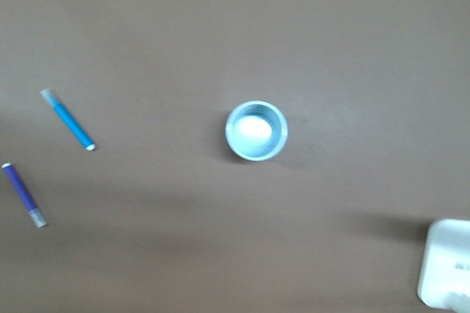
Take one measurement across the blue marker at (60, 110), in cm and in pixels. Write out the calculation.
Physical span ≈ 14.0 cm
Edge pixels: (43, 89), (93, 149)
Apparent span = √((93 − 43)² + (149 − 89)²) = 78 px
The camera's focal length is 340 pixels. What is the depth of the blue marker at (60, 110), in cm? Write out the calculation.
Distance from the camera = focal length × physical span / apparent span = 340 × 14.0 / 78 = 61.0 cm
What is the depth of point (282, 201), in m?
0.630
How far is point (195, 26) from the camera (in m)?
0.586
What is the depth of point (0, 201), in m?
0.646
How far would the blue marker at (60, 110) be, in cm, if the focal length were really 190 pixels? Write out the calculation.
Distance from the camera = focal length × physical span / apparent span = 190 × 14.0 / 78 = 34.1 cm
